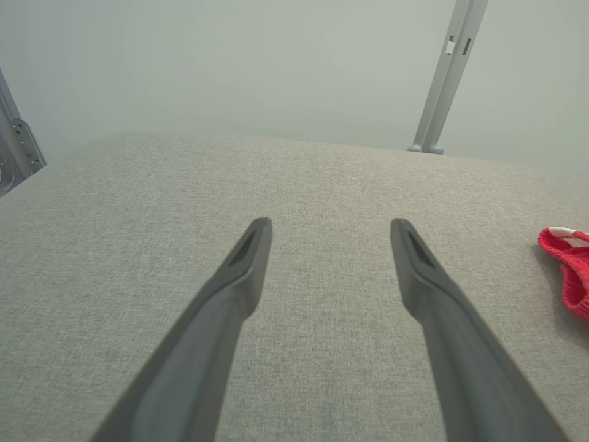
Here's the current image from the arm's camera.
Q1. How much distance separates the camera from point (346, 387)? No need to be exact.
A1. About 171 mm from the camera.

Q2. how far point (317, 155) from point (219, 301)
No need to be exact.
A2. approx 319 mm

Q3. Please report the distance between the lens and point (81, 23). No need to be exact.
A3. It's roughly 560 mm from the lens.

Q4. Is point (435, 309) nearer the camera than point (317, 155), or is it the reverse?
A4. I'd say point (435, 309).

